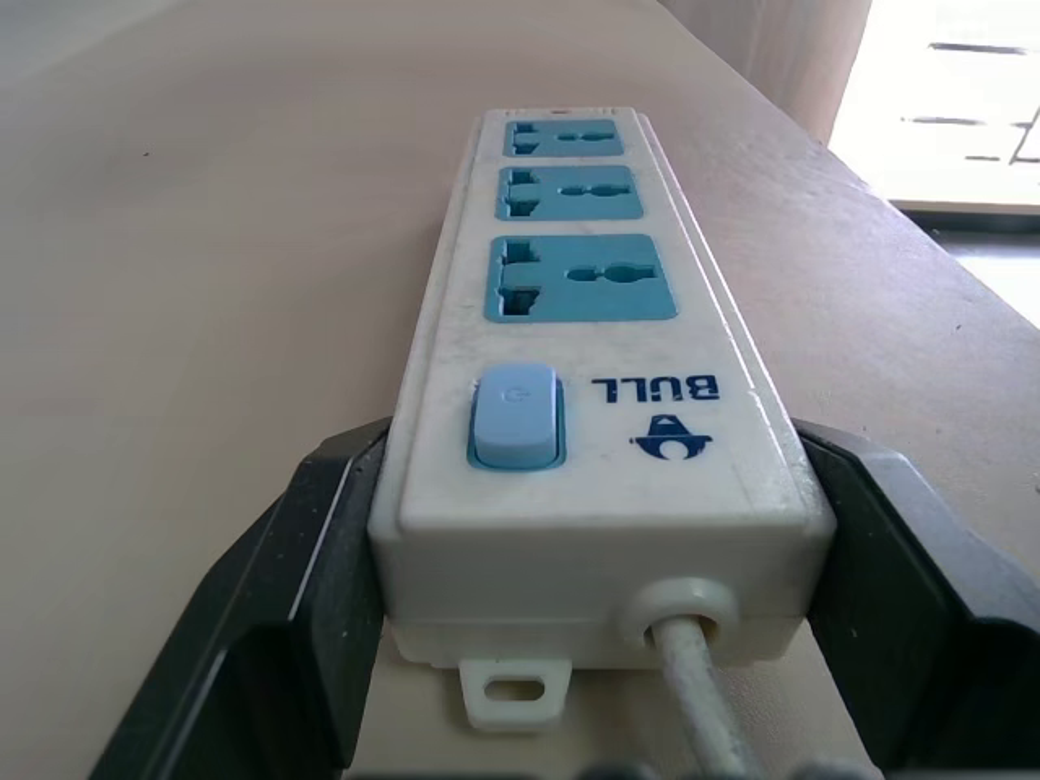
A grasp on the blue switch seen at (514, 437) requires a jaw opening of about 1.1 cm.
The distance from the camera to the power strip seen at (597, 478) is 7.9 cm.
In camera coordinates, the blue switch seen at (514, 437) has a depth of 8.1 cm.
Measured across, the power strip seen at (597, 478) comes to 5.8 cm.
